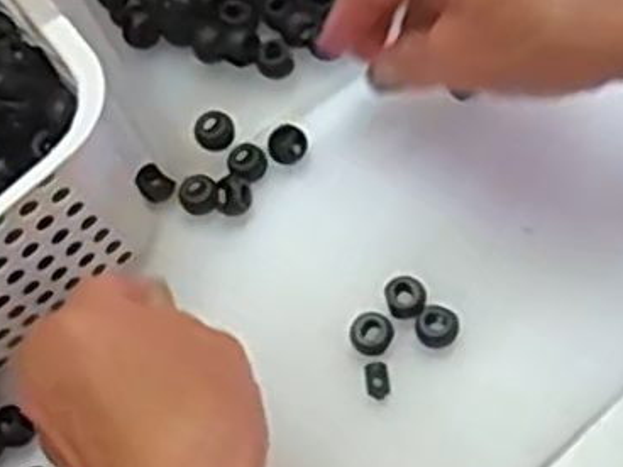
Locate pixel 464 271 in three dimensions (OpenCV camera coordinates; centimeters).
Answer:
(6.5, 1.6, 45.6)

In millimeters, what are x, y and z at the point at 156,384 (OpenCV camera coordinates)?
(-46, 46, 327)

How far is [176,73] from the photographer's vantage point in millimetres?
515

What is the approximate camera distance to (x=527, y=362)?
1.419 feet

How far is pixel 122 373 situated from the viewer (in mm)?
330

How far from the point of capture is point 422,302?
0.446 m

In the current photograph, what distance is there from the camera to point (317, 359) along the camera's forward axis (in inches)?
17.57

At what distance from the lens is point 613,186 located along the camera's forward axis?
0.458 metres

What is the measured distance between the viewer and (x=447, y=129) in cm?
48.5

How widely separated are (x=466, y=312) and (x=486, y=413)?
0.144ft

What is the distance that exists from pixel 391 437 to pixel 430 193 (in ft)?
0.368

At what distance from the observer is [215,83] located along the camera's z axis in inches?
20.05

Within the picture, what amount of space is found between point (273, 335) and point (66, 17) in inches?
5.82

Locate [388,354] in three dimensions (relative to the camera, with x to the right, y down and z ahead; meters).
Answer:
(0.032, 0.050, 0.442)

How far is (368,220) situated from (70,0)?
0.502 ft

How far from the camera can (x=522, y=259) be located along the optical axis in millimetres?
455

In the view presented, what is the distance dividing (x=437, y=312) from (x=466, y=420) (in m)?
0.046

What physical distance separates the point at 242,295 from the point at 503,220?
0.116 metres
